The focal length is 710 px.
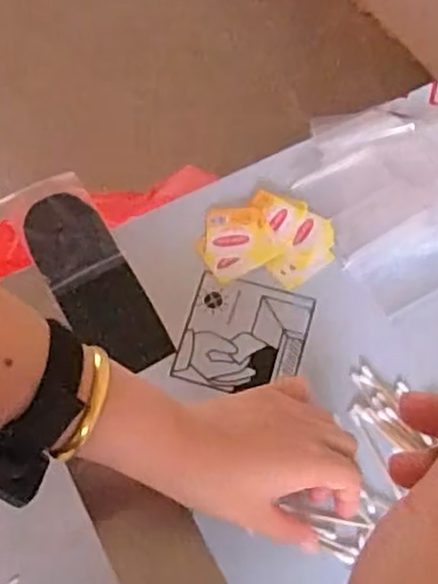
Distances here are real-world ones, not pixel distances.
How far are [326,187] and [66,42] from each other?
88.5 centimetres

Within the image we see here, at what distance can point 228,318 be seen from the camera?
540 mm

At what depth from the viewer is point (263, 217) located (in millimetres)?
566

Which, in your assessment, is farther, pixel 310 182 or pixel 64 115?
pixel 64 115

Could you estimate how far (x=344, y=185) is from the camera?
1.928 feet

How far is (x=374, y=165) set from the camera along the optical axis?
591mm

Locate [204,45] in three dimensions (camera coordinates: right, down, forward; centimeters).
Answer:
(-2.7, -43.6, 130.0)

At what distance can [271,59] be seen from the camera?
4.249 ft

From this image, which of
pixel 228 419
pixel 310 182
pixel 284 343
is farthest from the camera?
pixel 310 182

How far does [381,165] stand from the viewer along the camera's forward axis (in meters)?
0.591

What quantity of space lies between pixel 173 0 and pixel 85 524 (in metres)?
0.989

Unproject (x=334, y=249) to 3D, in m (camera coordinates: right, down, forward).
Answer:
(0.090, -0.032, 0.563)

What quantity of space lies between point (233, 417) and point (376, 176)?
26.6 cm

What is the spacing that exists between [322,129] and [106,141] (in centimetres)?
64.1

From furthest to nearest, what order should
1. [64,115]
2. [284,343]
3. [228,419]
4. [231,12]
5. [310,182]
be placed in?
1. [231,12]
2. [64,115]
3. [310,182]
4. [284,343]
5. [228,419]

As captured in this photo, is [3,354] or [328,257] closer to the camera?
[3,354]

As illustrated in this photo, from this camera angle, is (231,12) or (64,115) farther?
(231,12)

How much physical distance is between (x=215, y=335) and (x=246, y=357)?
2.9cm

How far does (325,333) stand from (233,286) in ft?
0.259

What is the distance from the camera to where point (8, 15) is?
1353 mm

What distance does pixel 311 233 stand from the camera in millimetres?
567

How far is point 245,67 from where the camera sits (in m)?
1.288

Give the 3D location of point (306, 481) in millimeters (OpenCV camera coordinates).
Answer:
(51, 110, 406)
